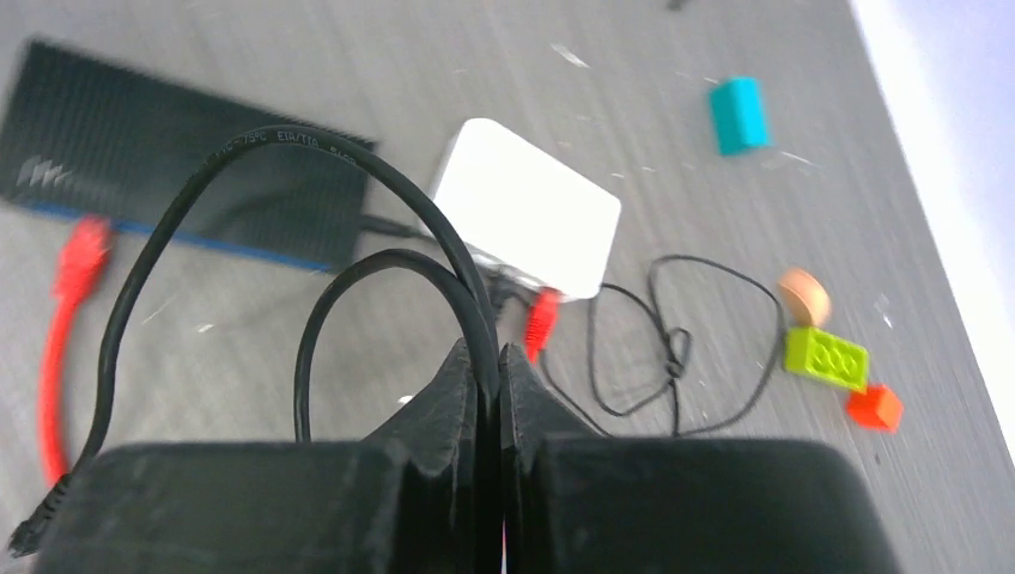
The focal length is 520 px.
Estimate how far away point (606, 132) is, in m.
0.344
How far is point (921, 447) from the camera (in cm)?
44.6
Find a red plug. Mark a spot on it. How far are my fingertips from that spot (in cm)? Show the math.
Where the fingertips would meet: pixel (490, 356), depth ≈ 14.9 cm
Red plug: pixel (83, 256), depth ≈ 21.0 cm
Ahead = object depth - fingertip depth = 21.0 - 14.9 = 6.1 cm
Right of the fingertips ≈ -16.8 cm
Down from the fingertips ≈ -3.3 cm
Total distance = √(ahead² + right² + down²) = √(6.1² + (-16.8)² + (-3.3)²) = 18.2 cm
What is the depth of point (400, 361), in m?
0.273
